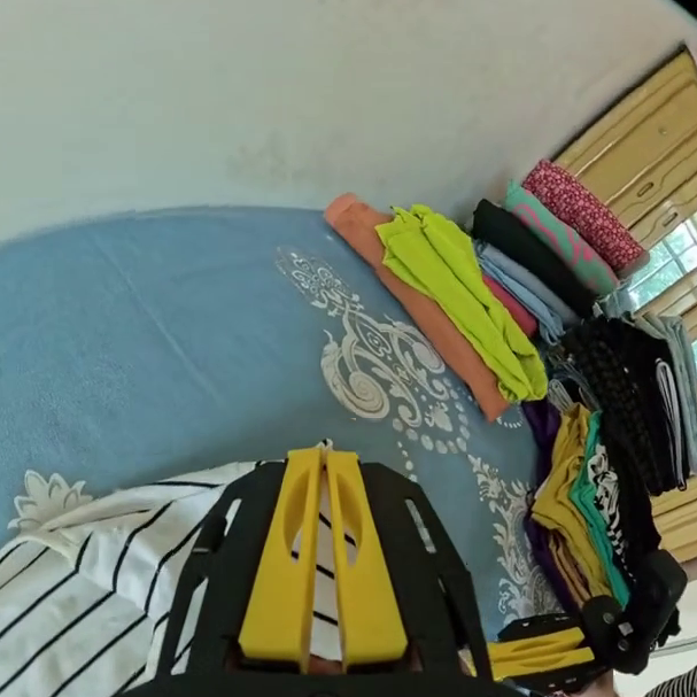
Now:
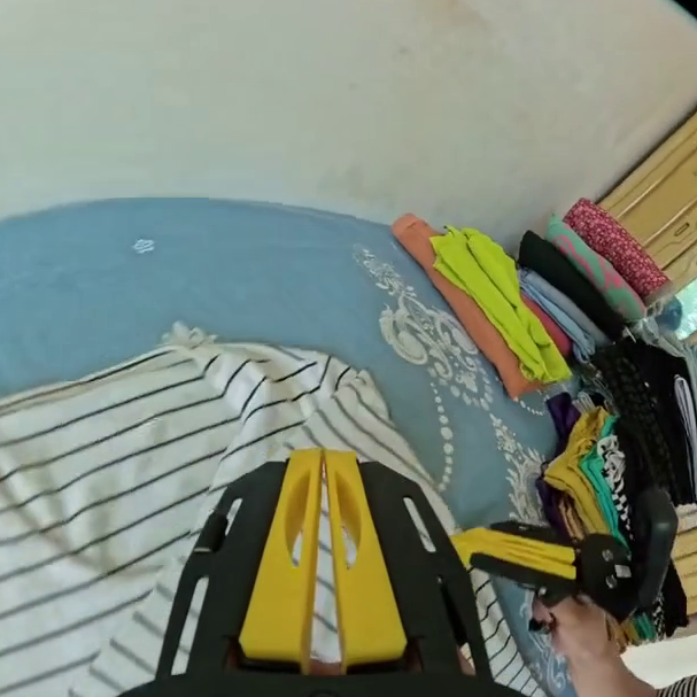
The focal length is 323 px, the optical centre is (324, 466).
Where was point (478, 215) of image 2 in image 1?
[425, 183]
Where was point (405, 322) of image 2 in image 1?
[355, 354]
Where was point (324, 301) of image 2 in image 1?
[240, 357]
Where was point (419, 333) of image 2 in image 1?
[374, 366]
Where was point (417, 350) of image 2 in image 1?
[375, 396]
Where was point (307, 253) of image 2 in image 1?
[210, 278]
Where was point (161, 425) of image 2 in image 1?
[53, 658]
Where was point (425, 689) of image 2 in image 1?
on the gripper
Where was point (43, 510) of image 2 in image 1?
out of view
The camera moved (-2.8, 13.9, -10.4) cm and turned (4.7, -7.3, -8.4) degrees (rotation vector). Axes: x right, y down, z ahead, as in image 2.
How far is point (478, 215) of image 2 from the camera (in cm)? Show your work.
Same point in image 1: (425, 183)
Lens distortion: too large to triangulate
Depth by eye ≈ 73.0 cm
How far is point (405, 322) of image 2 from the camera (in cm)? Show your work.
Same point in image 1: (355, 354)
Lens distortion: too large to triangulate
Depth by eye ≈ 48.7 cm
